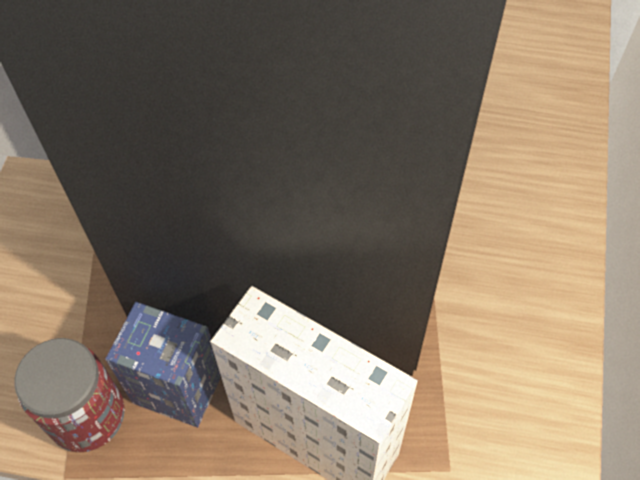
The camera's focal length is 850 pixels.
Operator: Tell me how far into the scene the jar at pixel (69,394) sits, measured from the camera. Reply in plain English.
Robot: It's about 76.6 cm away.
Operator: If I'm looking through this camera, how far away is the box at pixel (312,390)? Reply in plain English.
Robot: The camera is 66.7 cm from the box at pixel (312,390).
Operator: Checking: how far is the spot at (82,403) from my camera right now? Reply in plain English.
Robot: It's about 76.9 cm away.
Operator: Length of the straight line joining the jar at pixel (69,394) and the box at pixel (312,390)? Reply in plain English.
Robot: Best guess: 24.2 cm.
